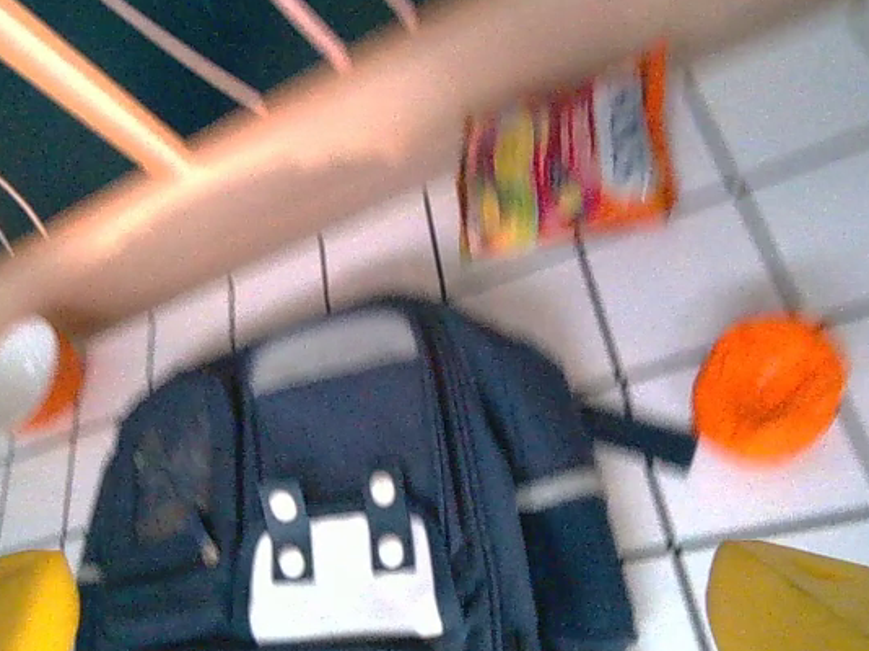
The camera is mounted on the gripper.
Q: lateral offset of the bag near column 313, row 552 from the end effector's fingertips. -> 0.036 metres to the left
Measured only along the gripper's pointing direction, how far away from the fingertips is the bag near column 313, row 552? -> ~0.205 metres
